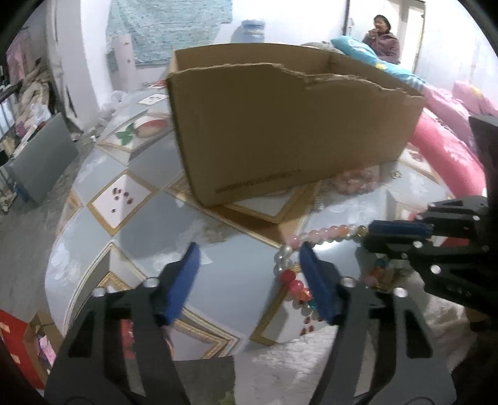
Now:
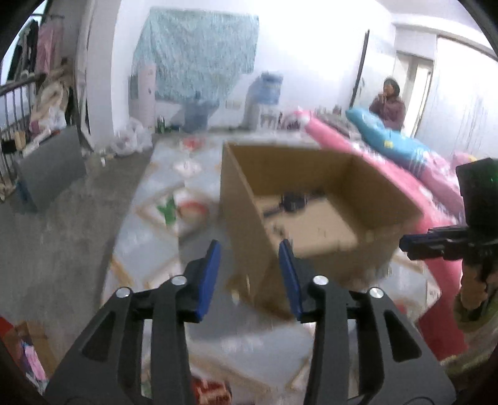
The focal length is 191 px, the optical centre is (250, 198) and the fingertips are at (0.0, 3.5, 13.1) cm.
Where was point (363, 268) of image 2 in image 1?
[361, 163]
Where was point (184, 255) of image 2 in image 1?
[132, 166]
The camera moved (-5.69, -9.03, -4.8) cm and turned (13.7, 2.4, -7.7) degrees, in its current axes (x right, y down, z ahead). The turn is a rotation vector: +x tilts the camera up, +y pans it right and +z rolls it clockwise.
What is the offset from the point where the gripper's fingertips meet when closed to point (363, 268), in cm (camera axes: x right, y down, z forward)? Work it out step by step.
In image 1: (361, 163)
Lens distortion: too large to triangulate
Depth ≈ 23.5 cm
Right of the camera ≈ 16.8 cm
Down from the camera ≈ 10.5 cm
From the fingertips = (right, down, depth) − fingertips = (16.8, 10.5, 23.5) − (0.0, 3.5, 13.1) = (16.8, 7.0, 10.4) cm
If I closed now, would that point be between the fingertips? no
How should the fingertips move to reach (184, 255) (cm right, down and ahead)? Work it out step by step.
In image 1: (132, 166)
Lens distortion: too large to triangulate
Depth ≈ 24.6 cm
Right of the camera ≈ -9.2 cm
Down from the camera ≈ 8.0 cm
From the fingertips = (right, down, depth) − fingertips = (-9.2, 8.0, 24.6) − (0.0, 3.5, 13.1) = (-9.2, 4.5, 11.5) cm
If I closed now, would that point be between the fingertips? no
